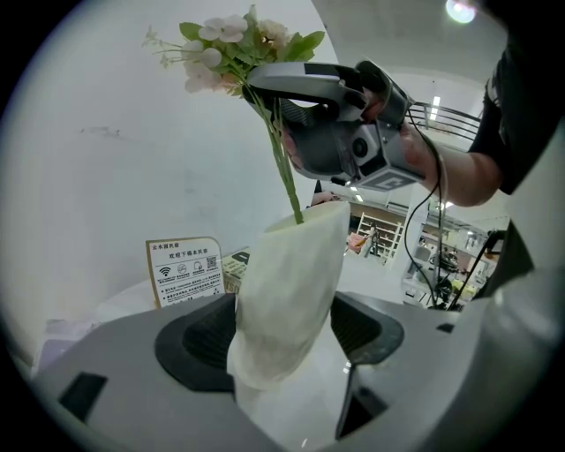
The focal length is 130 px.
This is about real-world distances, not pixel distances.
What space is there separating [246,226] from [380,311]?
1.378 feet

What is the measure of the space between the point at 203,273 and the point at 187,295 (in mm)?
44

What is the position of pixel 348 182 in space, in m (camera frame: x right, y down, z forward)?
(0.070, -0.049, 0.135)

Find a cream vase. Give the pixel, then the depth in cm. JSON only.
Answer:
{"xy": [291, 296], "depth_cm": 7.9}

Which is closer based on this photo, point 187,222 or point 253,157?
point 187,222

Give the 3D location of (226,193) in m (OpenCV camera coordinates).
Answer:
(-0.163, -0.091, 0.346)

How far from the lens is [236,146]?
0.322m

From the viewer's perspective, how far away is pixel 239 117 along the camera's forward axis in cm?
29.5

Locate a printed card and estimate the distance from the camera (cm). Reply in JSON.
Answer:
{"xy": [185, 269], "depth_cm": 16.9}

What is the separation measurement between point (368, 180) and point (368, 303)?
0.105 meters

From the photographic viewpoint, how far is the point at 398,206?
153.88 inches

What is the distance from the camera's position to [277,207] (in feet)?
1.745

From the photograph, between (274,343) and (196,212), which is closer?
(274,343)

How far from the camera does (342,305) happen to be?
84 mm

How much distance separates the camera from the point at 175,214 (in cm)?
25.4

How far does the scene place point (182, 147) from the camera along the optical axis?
223 millimetres

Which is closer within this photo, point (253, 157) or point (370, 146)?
point (370, 146)

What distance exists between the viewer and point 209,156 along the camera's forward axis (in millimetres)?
278

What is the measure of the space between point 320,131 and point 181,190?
11.99 inches
